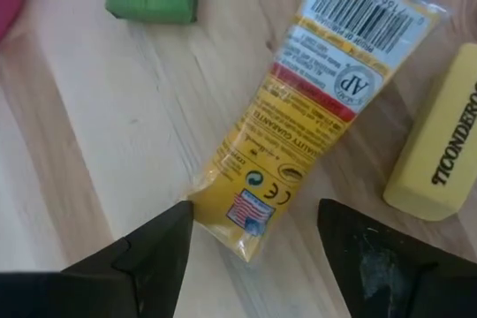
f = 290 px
[request] Distance from the end of the fingers to the yellow eraser at column 451, row 132, please. (Unit: cm) Tell me briefly.
[reply] I estimate 7 centimeters.
[request] Distance from the end of the fingers to the yellow barcode packet at column 302, row 132, please. (Unit: cm) Tell me briefly.
[reply] I estimate 4 centimeters.
